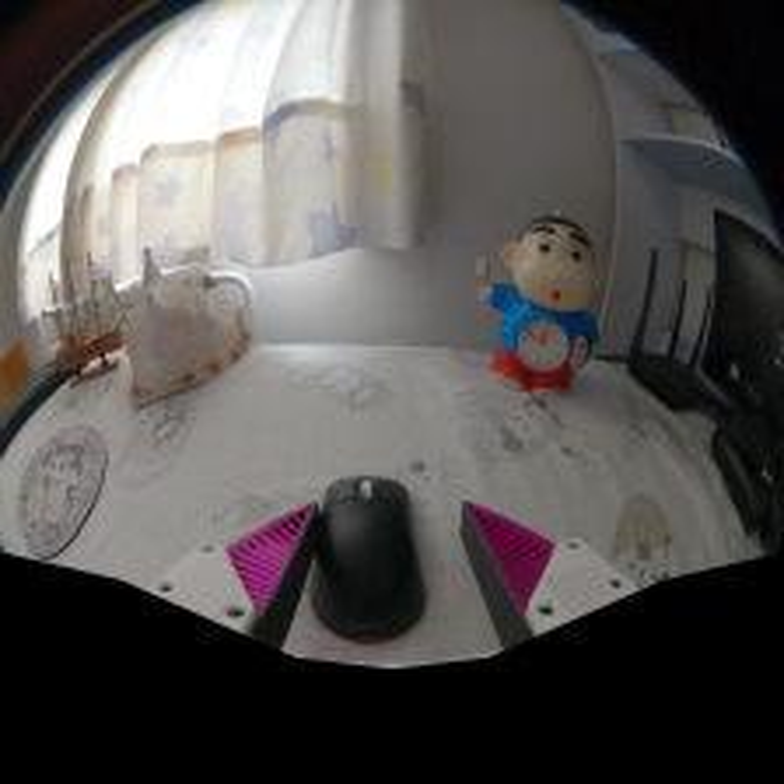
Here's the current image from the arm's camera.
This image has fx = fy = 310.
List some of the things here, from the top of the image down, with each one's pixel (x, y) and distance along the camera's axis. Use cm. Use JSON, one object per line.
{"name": "cartoon boy figurine", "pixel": [547, 330], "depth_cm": 31.8}
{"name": "white conch shell", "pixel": [173, 337], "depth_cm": 29.5}

